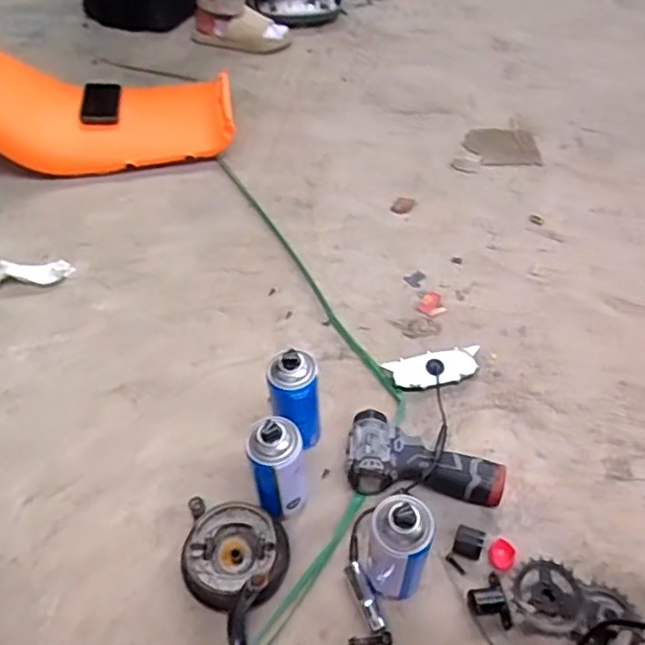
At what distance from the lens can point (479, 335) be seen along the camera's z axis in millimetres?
979

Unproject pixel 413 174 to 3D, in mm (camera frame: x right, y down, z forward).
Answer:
(189, -308, 1266)

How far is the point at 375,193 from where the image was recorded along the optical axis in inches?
48.12

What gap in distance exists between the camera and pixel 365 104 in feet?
4.82

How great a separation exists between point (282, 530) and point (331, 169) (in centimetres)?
80.7

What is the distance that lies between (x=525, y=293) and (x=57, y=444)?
0.78 meters

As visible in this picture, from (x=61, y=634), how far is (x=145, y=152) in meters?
0.93

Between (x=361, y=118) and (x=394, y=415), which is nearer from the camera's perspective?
(x=394, y=415)

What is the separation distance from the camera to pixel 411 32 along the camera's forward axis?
174.1 cm

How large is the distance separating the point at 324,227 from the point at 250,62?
678 mm

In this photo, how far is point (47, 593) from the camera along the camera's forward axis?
73.2 cm

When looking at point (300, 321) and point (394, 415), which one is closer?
point (394, 415)

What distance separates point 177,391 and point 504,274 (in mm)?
594

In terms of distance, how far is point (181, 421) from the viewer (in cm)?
88.9

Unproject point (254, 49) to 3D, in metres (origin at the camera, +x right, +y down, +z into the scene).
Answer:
(-0.182, -0.728, 1.625)

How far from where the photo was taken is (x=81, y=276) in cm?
108.2

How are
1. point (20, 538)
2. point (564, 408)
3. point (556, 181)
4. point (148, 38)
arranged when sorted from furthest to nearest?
point (148, 38), point (556, 181), point (564, 408), point (20, 538)

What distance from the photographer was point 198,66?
1.57 m

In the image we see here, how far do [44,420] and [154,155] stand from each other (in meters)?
0.63

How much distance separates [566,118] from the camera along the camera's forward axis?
4.577 feet

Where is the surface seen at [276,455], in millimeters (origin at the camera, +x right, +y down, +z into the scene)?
(-52, 149, 684)

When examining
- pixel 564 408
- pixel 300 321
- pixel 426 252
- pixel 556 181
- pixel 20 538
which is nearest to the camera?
pixel 20 538

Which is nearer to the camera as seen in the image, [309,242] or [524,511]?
[524,511]
